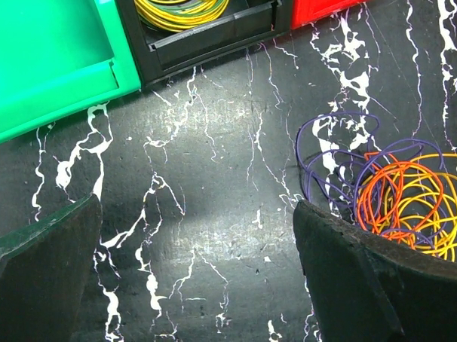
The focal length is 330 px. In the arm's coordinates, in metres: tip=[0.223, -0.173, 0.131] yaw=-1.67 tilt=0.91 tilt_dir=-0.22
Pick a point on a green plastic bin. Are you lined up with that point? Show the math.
Green plastic bin: at (9, 56)
Spot straight below the gripper: (174, 190)
Error right in the picture ≈ -0.125 m
Error up in the picture ≈ 0.101 m
Picture right, in the arm's axes = (cos(yaw), sin(yaw)) = (cos(-1.67), sin(-1.67)) = (-0.099, -0.995)
Picture up, in the arm's axes = (-sin(yaw), cos(yaw)) = (0.995, -0.099)
Move = error right * picture right + error up * picture up = -0.125 * (-0.099, -0.995) + 0.101 * (0.995, -0.099) = (0.113, 0.114) m
Target = tip + move = (0.223, -0.173) + (0.113, 0.114) = (0.336, -0.059) m
Distance to move = sqrt(0.113^2 + 0.114^2) = 0.161 m
Lined up (within 0.02 m)? 0.161 >= 0.02, so no
